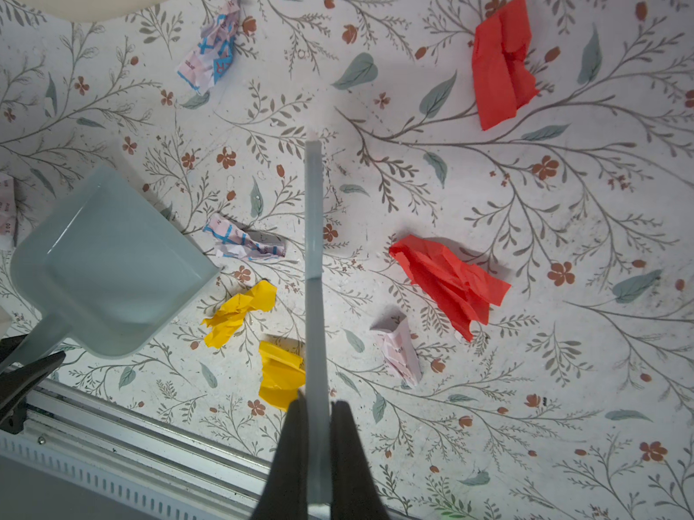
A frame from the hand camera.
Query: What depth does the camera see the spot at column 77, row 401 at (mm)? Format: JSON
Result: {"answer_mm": 316}
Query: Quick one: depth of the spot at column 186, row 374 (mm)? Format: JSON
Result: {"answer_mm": 292}
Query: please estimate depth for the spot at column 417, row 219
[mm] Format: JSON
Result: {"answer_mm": 236}
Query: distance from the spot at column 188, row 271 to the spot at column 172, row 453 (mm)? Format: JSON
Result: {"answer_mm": 209}
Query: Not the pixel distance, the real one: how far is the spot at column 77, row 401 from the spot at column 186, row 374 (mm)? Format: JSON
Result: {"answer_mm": 155}
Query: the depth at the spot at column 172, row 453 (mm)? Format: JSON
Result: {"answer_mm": 318}
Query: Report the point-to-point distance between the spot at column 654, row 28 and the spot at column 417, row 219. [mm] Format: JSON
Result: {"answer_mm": 177}
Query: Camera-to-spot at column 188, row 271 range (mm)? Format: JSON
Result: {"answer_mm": 264}
